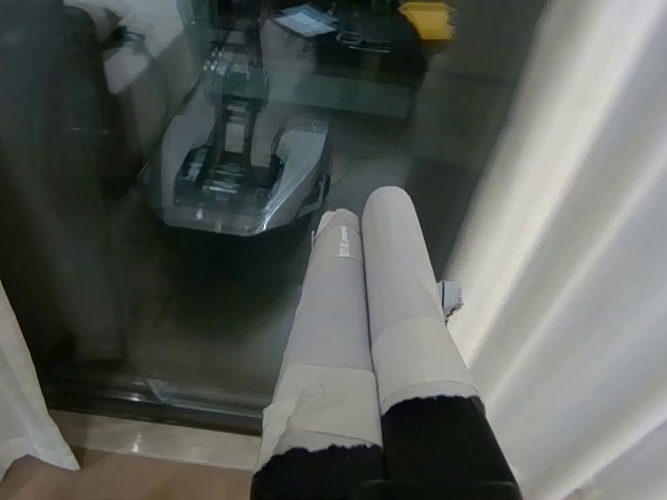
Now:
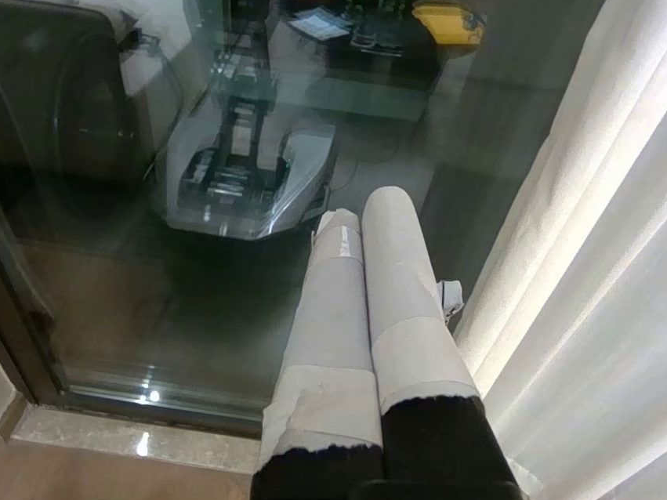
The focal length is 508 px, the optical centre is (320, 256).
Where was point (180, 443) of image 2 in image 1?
[182, 441]
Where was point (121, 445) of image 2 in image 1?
[122, 444]
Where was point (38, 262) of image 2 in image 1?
[35, 260]
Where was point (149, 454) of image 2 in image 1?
[151, 453]
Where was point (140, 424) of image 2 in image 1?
[142, 422]
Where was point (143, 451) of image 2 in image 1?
[145, 449]
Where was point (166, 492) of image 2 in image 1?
[164, 488]
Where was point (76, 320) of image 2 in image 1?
[74, 318]
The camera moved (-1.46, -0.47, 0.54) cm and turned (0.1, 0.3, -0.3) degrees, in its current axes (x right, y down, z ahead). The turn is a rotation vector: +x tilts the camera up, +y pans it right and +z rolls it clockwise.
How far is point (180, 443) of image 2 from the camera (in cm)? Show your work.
In image 1: (182, 441)
Lens distortion: small
Without the rotation = (182, 441) rotated by (-0.1, -0.3, 0.3) degrees = (178, 442)
Shift in x = 178 - 180 = -2 px, too small to triangulate
Depth by eye ~ 115.9 cm
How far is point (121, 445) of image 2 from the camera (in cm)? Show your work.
In image 1: (122, 444)
Lens distortion: small
Without the rotation = (122, 444) rotated by (-0.1, -0.3, 0.3) degrees = (118, 444)
Shift in x = 118 - 121 = -3 px, too small to triangulate
Depth by eye ~ 115.1 cm
